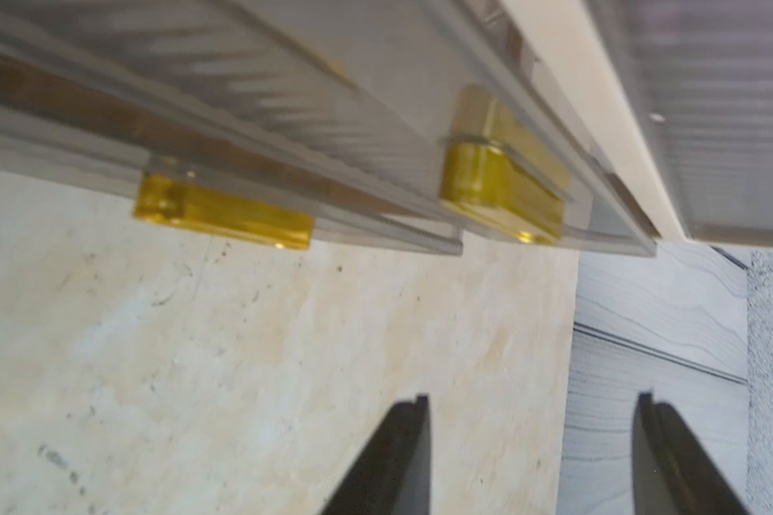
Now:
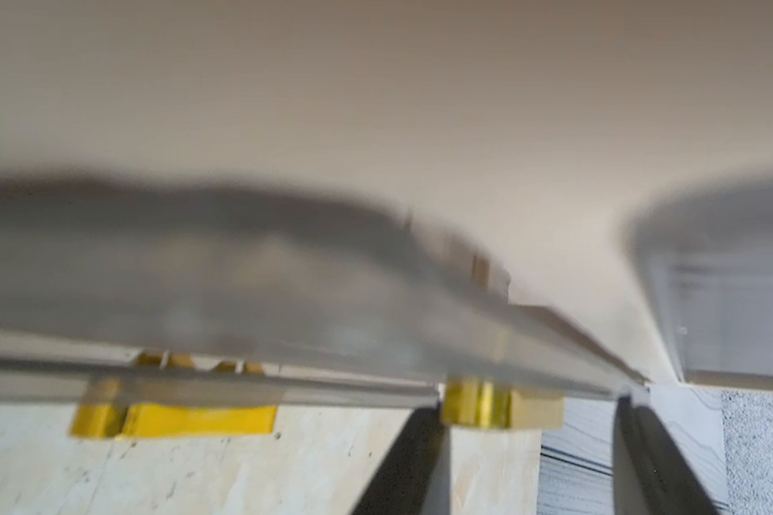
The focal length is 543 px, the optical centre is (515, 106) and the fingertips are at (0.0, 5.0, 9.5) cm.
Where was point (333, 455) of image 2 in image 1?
[387, 294]
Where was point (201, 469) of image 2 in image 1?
[278, 284]
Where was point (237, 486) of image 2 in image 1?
[307, 303]
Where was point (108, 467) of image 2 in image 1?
[206, 268]
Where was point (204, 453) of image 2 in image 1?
[280, 271]
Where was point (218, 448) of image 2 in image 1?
[291, 269]
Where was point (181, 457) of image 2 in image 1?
[261, 271]
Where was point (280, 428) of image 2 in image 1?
[342, 263]
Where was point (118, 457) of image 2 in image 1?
[213, 261]
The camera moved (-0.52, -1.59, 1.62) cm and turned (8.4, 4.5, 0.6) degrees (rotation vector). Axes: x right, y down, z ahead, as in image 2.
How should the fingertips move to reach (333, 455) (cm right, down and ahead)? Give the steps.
Same point in image 1: (387, 294)
Lens distortion: small, but non-square pixels can throw off triangulation
Depth ≈ 26.3 cm
Right of the camera ≈ -8.8 cm
Down from the camera ≈ 15.8 cm
Offset = (right, down, depth) − fingertips = (-8.8, 15.8, 26.3) − (0.0, 5.0, 9.5) = (-8.8, 10.8, 16.8) cm
Would the fingertips close on that exact spot? no
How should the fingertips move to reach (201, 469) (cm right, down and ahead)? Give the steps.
Same point in image 1: (278, 284)
Lens distortion: small, but non-square pixels can throw off triangulation
Depth ≈ 18.9 cm
Right of the camera ≈ -11.0 cm
Down from the camera ≈ 11.8 cm
Offset = (right, down, depth) − fingertips = (-11.0, 11.8, 18.9) − (0.0, 5.0, 9.5) = (-11.0, 6.8, 9.4) cm
Would the fingertips close on that exact spot? no
